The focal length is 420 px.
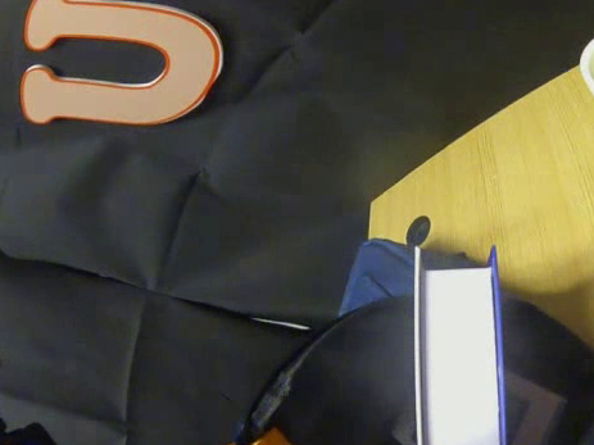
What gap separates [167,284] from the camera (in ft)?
2.594

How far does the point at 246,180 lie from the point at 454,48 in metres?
0.375

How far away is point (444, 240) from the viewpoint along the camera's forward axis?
22.09 inches

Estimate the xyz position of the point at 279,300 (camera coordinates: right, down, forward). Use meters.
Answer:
(-0.041, 0.183, 0.867)

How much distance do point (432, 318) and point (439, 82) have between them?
448mm

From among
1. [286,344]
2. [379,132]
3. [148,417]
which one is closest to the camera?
[379,132]

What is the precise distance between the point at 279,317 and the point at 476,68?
69.1 cm

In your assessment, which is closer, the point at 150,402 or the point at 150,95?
the point at 150,95

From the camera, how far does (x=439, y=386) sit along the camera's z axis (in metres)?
0.134

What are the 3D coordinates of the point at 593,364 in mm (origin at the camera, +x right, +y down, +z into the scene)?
(232, 126, 249)

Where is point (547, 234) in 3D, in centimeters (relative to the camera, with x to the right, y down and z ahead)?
(27.5, 0.7, 40.1)

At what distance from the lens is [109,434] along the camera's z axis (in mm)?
712

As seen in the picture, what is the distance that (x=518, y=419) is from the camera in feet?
0.908

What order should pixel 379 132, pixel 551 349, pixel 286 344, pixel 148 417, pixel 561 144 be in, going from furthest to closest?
1. pixel 286 344
2. pixel 148 417
3. pixel 379 132
4. pixel 561 144
5. pixel 551 349

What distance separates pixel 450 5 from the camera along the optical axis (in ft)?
1.240

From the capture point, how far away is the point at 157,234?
29.25 inches

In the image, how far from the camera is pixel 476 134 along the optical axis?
0.575m

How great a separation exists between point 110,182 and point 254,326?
47.2cm

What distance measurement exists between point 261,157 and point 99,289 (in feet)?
1.401

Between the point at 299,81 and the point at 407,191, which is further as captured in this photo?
the point at 407,191

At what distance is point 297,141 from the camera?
0.603 meters

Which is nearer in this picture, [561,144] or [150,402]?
[561,144]

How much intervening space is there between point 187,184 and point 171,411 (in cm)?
55.1
